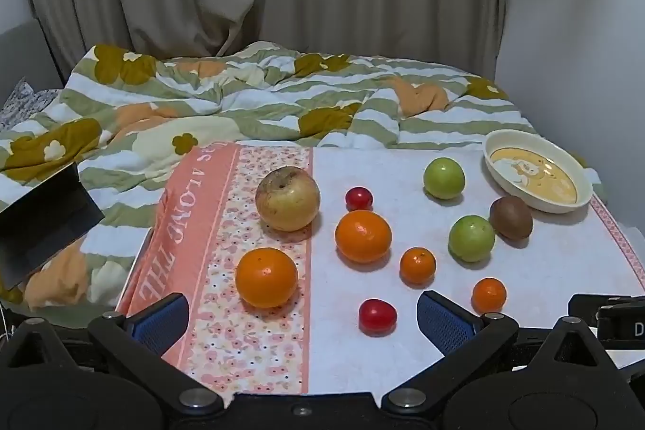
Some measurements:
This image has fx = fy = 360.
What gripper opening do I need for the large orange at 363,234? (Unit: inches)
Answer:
My estimate is 2.3 inches.
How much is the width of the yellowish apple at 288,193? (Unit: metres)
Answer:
0.072 metres or so.
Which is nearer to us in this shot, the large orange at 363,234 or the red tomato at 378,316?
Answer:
That would be the red tomato.
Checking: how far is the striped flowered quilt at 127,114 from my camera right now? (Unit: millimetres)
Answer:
It's 945 millimetres away.
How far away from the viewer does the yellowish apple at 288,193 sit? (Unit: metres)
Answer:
Approximately 0.373 metres.
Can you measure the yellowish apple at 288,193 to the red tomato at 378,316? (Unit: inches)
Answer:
Roughly 6.1 inches.
